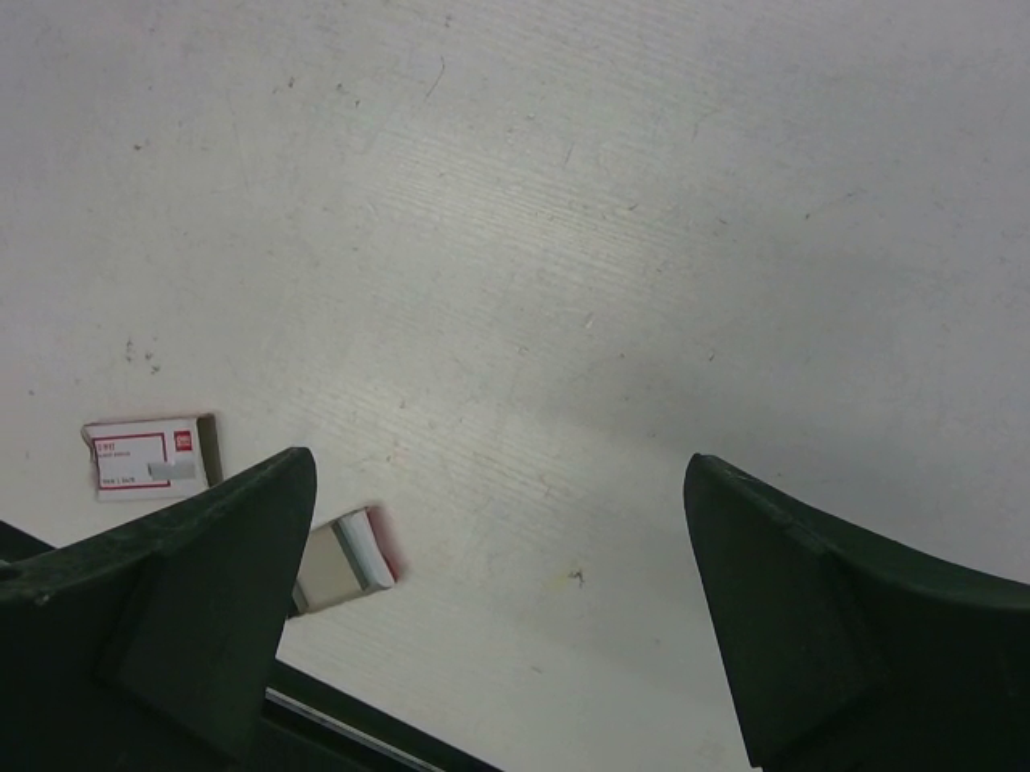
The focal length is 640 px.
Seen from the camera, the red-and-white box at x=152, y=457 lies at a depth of 0.306 m.
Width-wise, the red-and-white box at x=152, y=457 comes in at 0.039 m.
